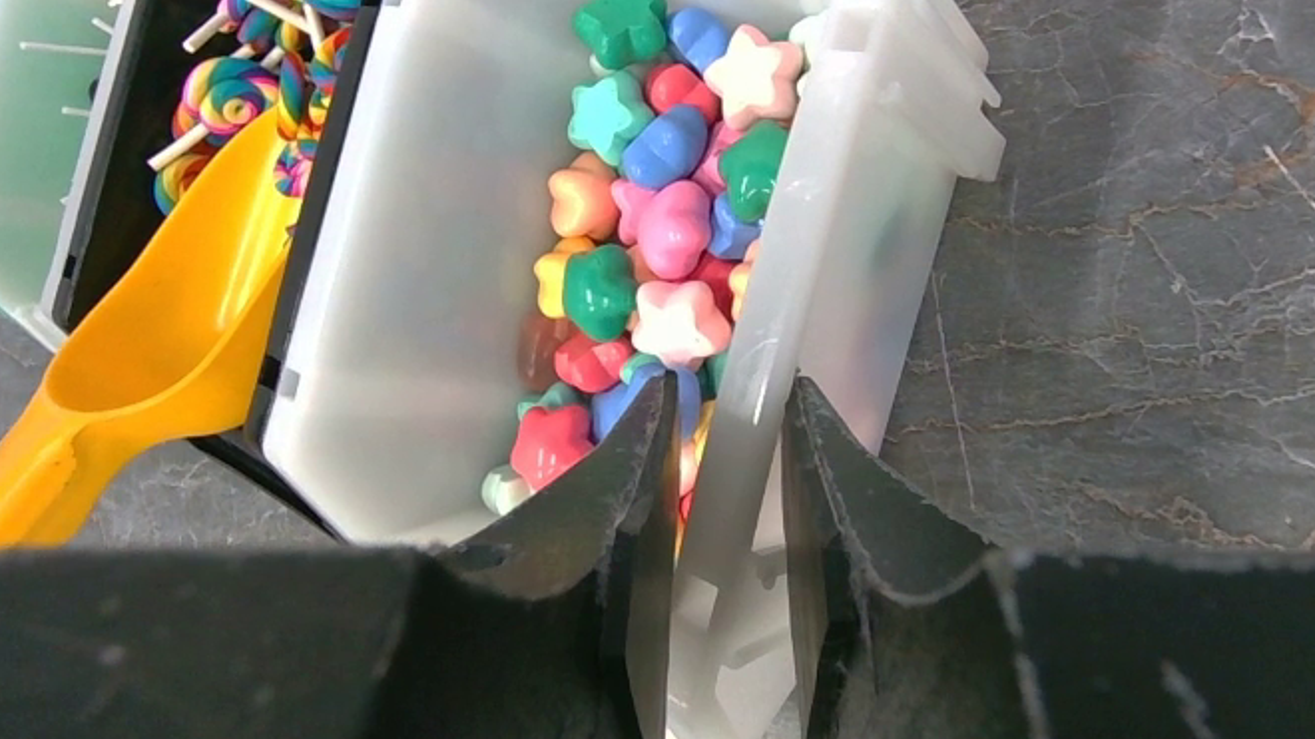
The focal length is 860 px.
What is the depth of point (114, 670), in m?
0.031
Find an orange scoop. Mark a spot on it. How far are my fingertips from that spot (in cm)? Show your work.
Where the fingertips would meet: pixel (733, 395), depth ≈ 15.0 cm
Orange scoop: pixel (152, 373), depth ≈ 23.5 cm
Ahead = object depth - fingertip depth = 23.5 - 15.0 = 8.5 cm
Right of the fingertips ≈ -16.1 cm
Down from the fingertips ≈ 0.4 cm
Distance = √(ahead² + right² + down²) = √(8.5² + (-16.1)² + 0.4²) = 18.2 cm
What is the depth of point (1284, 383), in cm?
16.1
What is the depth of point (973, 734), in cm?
4.6
